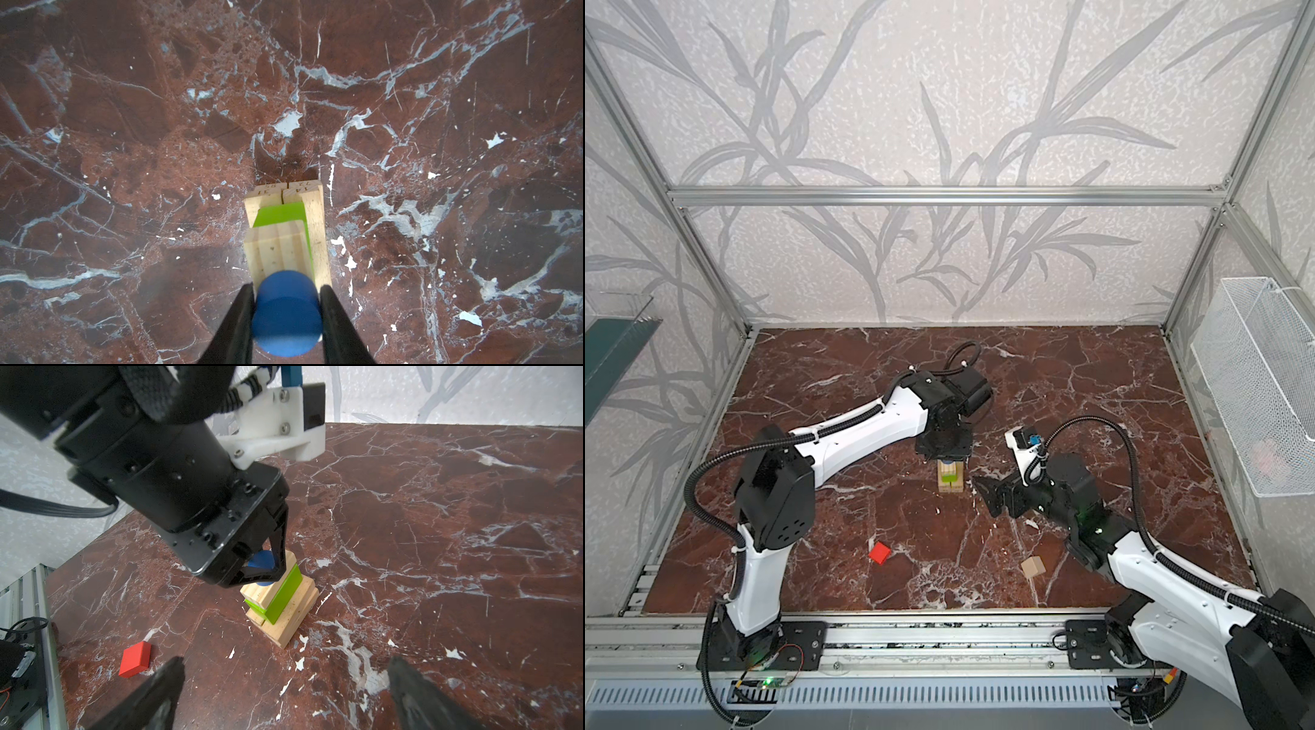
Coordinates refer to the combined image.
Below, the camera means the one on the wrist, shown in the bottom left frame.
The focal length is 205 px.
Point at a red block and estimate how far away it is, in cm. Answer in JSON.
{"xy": [136, 659], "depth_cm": 25.9}
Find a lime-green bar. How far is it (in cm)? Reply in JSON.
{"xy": [285, 593], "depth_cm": 21.9}
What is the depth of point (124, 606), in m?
0.344
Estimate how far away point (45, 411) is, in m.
0.064
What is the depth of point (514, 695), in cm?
16.1
